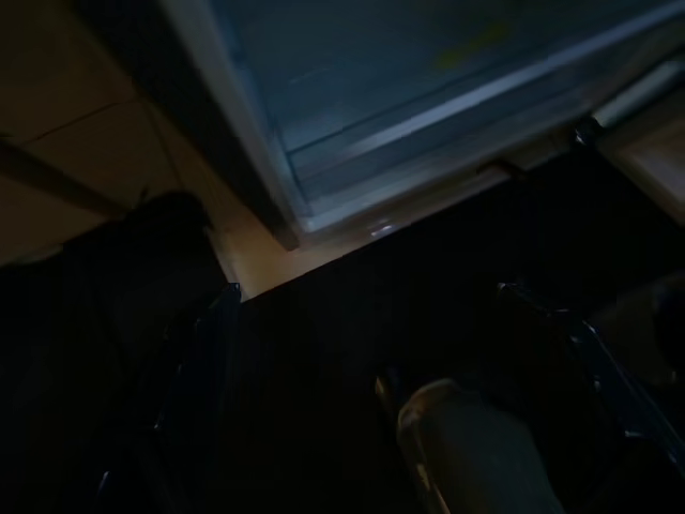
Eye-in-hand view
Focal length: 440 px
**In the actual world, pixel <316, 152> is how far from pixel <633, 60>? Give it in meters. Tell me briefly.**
The actual distance between pixel <316, 152> and pixel <633, 60> is close to 0.424 m.

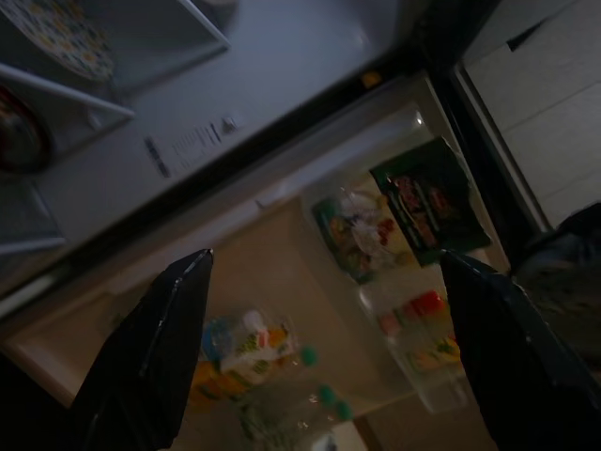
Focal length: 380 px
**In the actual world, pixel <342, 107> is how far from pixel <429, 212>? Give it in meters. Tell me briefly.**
The actual distance between pixel <342, 107> and pixel <429, 212> is close to 0.188 m.

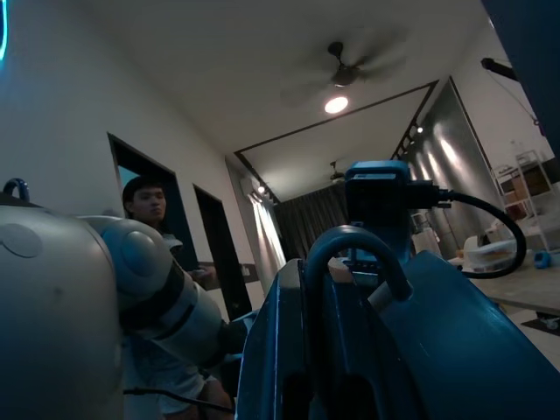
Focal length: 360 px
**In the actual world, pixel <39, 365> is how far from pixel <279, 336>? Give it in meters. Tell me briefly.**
The actual distance between pixel <39, 365> and pixel <279, 336> is close to 0.147 m.

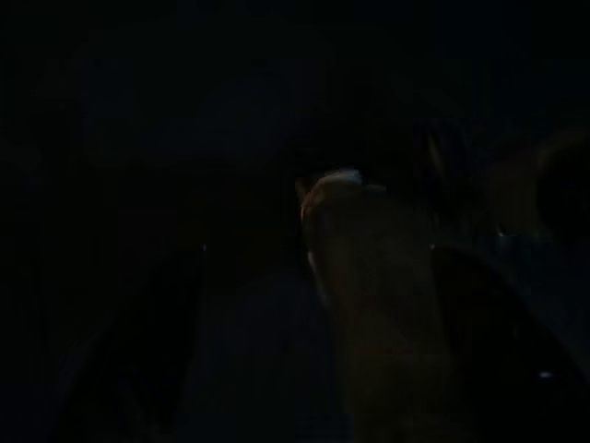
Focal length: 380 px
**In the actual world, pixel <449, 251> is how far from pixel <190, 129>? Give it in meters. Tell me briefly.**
The actual distance between pixel <449, 251> and pixel <190, 129> is close to 0.325 m.

